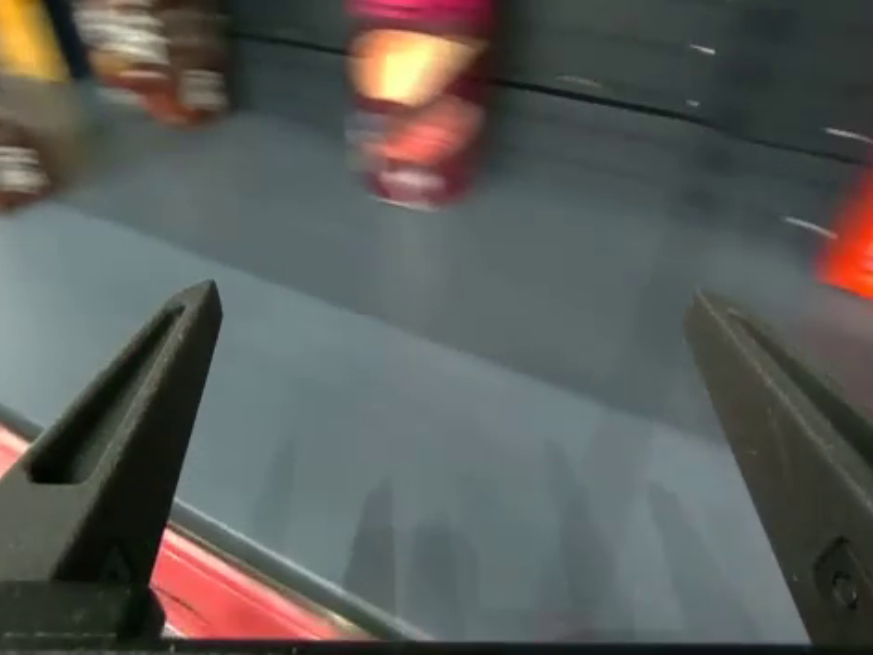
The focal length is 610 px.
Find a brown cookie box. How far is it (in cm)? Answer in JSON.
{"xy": [150, 28], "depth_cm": 41.3}
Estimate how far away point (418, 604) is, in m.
0.212
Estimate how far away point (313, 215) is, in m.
0.364
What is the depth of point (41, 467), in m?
0.078
